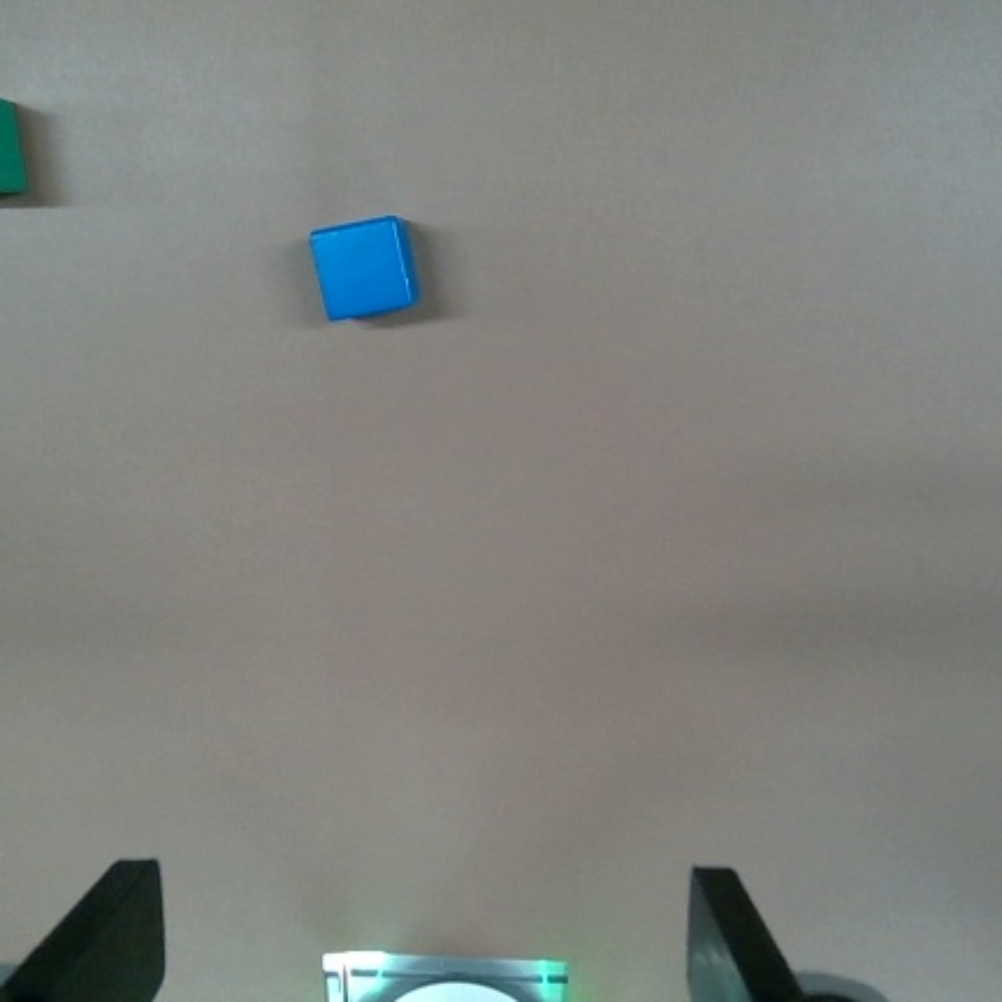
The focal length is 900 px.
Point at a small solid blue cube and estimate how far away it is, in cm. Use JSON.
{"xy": [362, 260], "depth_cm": 49.8}
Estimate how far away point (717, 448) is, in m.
0.57
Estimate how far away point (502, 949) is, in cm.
70.5
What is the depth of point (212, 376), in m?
0.57
